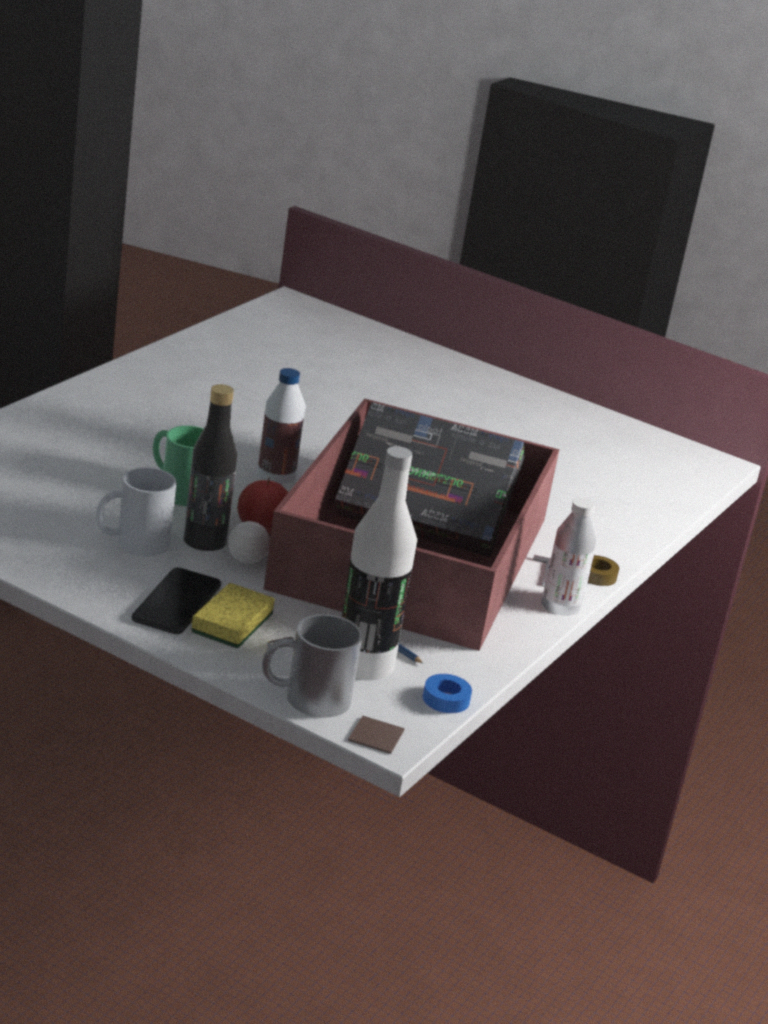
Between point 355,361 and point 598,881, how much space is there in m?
1.06

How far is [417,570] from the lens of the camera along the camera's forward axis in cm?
241.2

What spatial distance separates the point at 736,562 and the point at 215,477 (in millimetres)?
1041

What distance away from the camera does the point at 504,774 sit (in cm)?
356.0

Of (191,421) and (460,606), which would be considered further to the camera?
(191,421)

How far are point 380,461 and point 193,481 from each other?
0.29 meters

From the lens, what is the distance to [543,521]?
2769mm

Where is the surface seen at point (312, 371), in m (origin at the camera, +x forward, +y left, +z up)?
(3.130, 0.119, 0.234)

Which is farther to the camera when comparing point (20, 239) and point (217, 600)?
point (20, 239)

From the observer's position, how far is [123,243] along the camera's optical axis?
19.315 feet

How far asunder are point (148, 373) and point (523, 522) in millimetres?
793

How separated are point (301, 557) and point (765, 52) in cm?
311.6

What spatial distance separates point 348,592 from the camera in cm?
230.5

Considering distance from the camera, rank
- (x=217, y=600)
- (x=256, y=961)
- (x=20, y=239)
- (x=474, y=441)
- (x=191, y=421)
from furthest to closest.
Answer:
(x=20, y=239), (x=256, y=961), (x=191, y=421), (x=474, y=441), (x=217, y=600)

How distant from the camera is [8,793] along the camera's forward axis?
11.223ft

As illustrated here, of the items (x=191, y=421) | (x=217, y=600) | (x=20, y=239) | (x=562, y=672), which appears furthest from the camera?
(x=20, y=239)

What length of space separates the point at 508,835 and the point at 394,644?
50.86 inches

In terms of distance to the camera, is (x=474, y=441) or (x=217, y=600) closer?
(x=217, y=600)

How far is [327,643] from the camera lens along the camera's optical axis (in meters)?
2.29

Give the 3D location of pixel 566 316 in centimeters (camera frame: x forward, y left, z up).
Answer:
(315.3, -30.6, 32.8)

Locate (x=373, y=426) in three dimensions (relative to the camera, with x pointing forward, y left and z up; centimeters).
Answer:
(269.2, 1.5, 12.3)

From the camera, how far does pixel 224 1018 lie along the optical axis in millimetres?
3003

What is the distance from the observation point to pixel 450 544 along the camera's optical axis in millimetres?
2659
